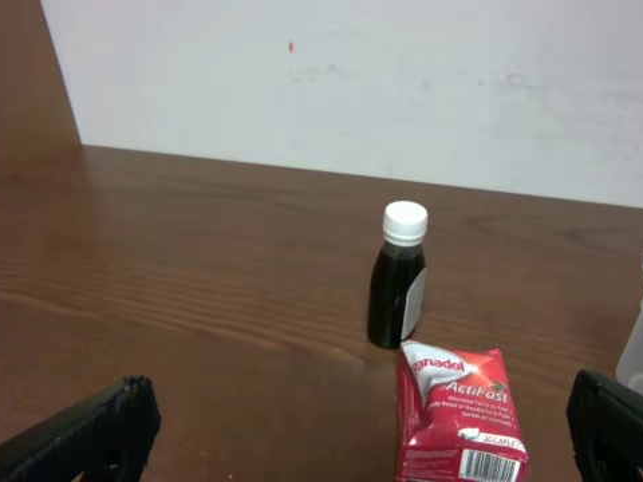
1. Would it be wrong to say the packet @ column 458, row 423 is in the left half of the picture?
yes
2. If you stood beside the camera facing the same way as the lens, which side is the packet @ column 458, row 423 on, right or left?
right
